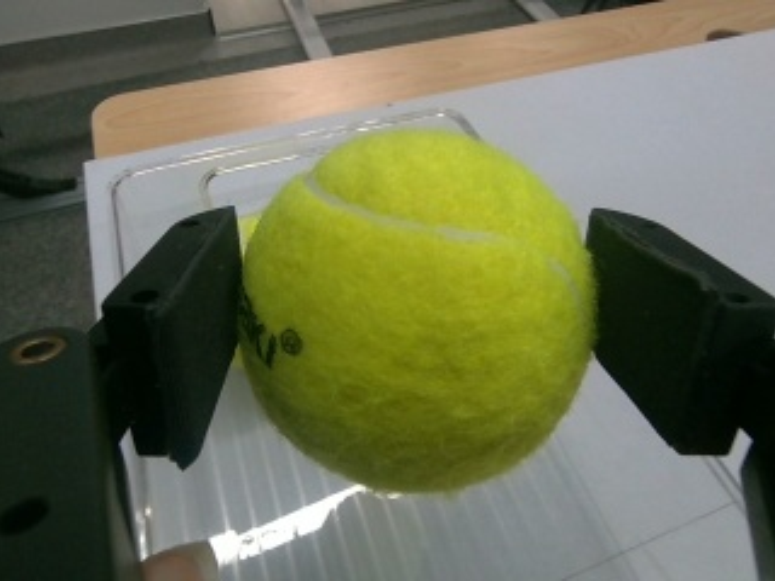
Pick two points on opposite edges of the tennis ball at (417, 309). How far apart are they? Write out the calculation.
Physical size ≈ 5.5 cm
Edge pixels: (417, 129), (417, 492)
Size in pixels = 492 - 129 = 363 px
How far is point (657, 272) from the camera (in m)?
0.085
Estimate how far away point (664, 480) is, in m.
0.221
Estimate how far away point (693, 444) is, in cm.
8.1
